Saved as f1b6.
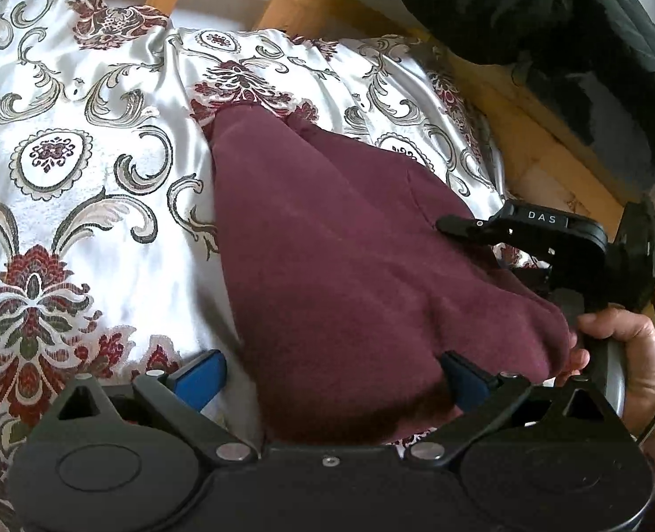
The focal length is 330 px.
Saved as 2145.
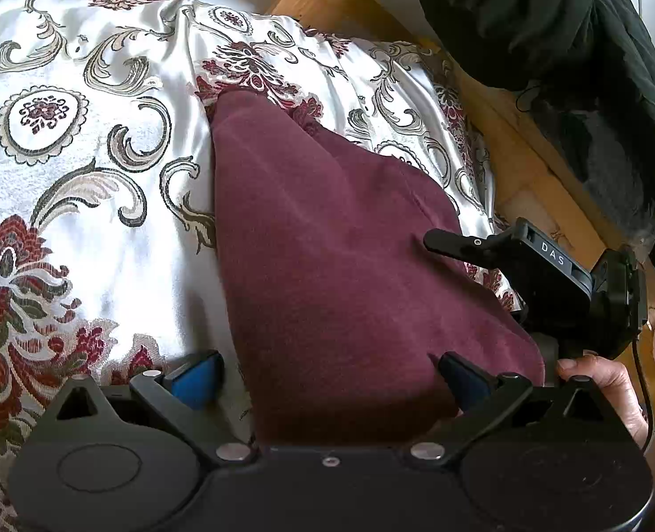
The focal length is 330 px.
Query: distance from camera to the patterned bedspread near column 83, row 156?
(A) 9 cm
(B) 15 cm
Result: (B) 15 cm
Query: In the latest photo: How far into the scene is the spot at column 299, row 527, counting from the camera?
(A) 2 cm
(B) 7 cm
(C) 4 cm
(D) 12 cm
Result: (C) 4 cm
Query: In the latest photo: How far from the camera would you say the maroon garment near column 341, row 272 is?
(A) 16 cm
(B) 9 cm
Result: (A) 16 cm
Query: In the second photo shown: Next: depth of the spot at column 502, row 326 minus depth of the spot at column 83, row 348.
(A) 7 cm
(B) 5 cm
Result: (A) 7 cm
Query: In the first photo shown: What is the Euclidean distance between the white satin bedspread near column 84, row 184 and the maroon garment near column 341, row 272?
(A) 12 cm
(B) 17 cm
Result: (B) 17 cm
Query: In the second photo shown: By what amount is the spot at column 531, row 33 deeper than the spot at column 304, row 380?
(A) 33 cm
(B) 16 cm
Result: (B) 16 cm
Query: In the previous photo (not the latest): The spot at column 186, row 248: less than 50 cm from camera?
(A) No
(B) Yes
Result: (B) Yes
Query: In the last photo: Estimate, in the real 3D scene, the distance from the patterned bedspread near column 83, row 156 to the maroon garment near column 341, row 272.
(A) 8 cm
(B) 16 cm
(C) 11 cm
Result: (B) 16 cm
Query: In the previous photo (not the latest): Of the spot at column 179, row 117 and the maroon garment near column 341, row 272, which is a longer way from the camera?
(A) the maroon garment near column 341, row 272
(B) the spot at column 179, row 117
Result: (B) the spot at column 179, row 117
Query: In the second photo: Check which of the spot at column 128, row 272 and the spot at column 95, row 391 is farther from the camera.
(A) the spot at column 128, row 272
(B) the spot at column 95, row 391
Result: (A) the spot at column 128, row 272
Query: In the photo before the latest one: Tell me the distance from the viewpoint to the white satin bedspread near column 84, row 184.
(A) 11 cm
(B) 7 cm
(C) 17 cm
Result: (C) 17 cm
